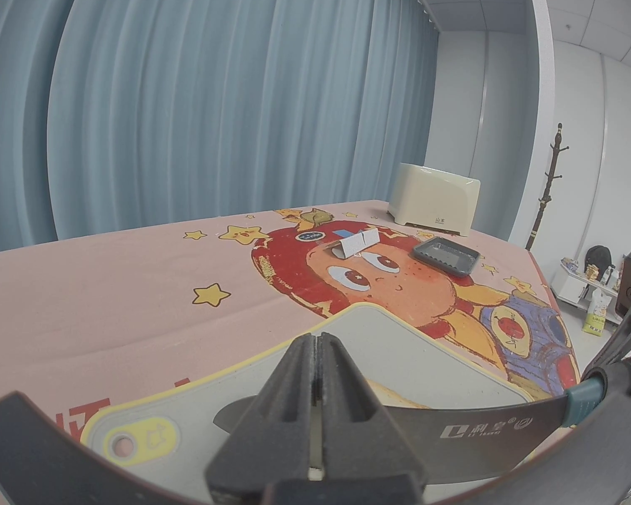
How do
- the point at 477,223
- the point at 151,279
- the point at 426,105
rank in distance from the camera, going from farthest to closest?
1. the point at 477,223
2. the point at 426,105
3. the point at 151,279

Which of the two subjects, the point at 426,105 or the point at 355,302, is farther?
the point at 426,105

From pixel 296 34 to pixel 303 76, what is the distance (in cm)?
23.6

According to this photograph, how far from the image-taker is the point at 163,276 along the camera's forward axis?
0.693 ft

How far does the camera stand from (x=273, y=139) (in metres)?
0.979

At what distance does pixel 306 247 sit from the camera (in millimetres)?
340

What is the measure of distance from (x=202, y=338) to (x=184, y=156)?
808mm

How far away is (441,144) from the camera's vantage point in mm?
2223

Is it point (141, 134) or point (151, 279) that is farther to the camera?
point (141, 134)

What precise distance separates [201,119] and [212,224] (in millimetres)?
633

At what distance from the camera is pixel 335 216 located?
53.4 cm

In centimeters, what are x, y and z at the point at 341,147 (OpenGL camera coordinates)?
(17.5, 68.7, -132.3)

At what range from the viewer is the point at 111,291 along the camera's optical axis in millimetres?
167

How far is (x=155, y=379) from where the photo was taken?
0.369 ft

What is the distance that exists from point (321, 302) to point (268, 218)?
0.894 feet

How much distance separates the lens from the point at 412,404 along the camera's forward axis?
0.126m

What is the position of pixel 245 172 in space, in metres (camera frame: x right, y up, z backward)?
(-0.321, 0.365, -0.929)

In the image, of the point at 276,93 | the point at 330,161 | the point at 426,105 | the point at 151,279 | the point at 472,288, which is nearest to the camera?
the point at 151,279

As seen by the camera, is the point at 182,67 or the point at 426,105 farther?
the point at 426,105

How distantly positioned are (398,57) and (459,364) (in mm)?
2190

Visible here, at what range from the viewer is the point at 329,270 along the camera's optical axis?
0.289 m

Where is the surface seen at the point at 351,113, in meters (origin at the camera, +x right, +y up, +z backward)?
(0.243, 0.912, -1.250)

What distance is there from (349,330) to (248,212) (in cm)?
94.2
